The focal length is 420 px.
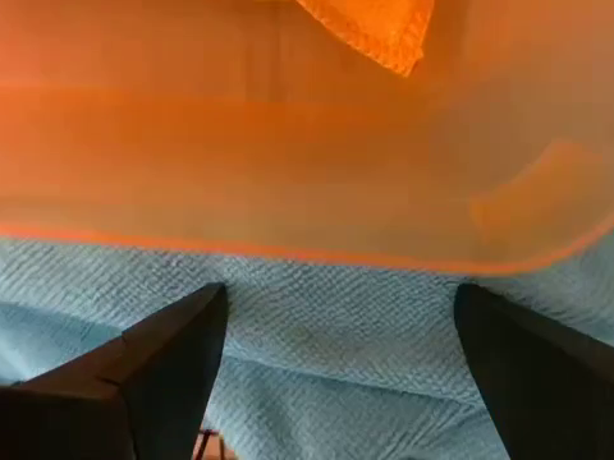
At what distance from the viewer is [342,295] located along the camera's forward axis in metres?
0.11

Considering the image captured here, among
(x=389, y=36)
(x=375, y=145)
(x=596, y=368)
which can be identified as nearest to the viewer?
(x=596, y=368)

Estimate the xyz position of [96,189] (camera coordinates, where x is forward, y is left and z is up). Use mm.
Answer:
(120, 61, 12)

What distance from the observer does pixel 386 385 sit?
112 mm

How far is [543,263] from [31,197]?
0.14m

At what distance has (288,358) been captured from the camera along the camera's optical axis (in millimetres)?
113

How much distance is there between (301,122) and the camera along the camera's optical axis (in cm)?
11.8

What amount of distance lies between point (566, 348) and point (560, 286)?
1.46 inches

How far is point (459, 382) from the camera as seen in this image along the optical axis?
0.356 feet

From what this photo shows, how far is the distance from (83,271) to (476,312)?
0.338 feet

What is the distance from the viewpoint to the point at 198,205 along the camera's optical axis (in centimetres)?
11.7

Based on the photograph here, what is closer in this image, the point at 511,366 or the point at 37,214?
the point at 511,366

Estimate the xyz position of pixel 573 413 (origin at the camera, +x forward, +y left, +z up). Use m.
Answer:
(0.066, -0.043, -0.030)

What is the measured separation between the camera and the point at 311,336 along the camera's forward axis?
0.366ft

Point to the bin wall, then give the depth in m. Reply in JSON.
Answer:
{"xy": [280, 153], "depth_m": 0.119}

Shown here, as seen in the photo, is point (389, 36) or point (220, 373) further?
point (220, 373)

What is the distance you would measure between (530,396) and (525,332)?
12mm

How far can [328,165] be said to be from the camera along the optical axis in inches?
4.64

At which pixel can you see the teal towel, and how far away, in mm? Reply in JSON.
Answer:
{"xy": [331, 320], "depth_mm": 111}
